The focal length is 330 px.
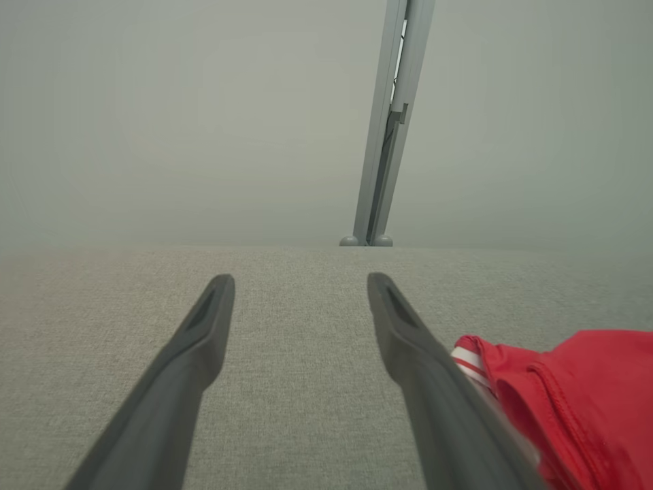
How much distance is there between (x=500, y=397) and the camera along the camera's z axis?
19.3cm

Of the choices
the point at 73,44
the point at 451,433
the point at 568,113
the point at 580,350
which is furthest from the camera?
the point at 568,113

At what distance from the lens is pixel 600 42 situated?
23.57 inches

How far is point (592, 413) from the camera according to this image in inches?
6.62

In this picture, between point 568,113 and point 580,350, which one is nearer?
point 580,350

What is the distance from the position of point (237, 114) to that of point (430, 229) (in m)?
0.468

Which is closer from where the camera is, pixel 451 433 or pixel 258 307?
pixel 451 433

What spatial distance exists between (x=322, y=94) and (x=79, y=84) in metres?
0.418

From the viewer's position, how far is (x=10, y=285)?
0.298 metres

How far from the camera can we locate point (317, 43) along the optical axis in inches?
22.04

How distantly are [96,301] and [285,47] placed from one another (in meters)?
0.490

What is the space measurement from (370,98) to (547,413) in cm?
56.3

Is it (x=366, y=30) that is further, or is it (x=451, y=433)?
(x=366, y=30)

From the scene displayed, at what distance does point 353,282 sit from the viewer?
0.339 meters

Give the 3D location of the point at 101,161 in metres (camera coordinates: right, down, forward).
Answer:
(-0.427, -0.159, 0.604)

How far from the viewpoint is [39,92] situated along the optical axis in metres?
0.536

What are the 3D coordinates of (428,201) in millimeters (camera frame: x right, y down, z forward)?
(216, -92, 724)

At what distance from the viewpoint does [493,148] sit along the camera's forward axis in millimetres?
678

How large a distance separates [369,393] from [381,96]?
1.784ft

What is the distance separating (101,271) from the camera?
326mm

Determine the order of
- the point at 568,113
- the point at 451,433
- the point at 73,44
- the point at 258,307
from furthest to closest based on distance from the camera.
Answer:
the point at 568,113
the point at 73,44
the point at 258,307
the point at 451,433

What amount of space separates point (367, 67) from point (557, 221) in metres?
0.543

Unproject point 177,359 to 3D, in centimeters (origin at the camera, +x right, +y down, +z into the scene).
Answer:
(-3.3, 2.5, 7.0)
